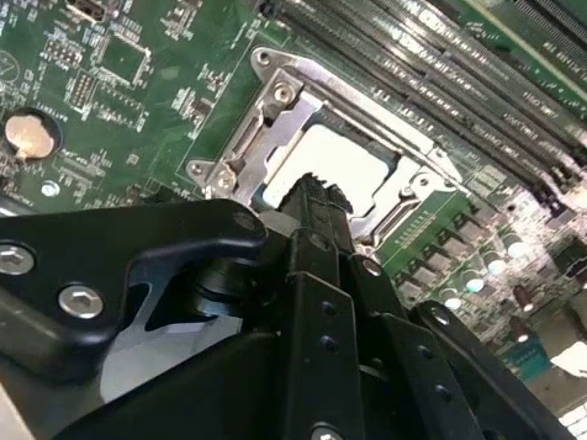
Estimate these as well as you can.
- depth check: pixel (491, 4) vs pixel (328, 327), which is farther
- pixel (491, 4)
- Depth estimate for pixel (553, 117), please. A rough figure will do.
- 8 inches
- How far does pixel (263, 105) sit from pixel (491, 4)? A rough figure will do.
- 3 inches
- Tell me how far into the scene pixel (263, 105) sits, measured from the camera. A rough figure will do.
- 7 inches
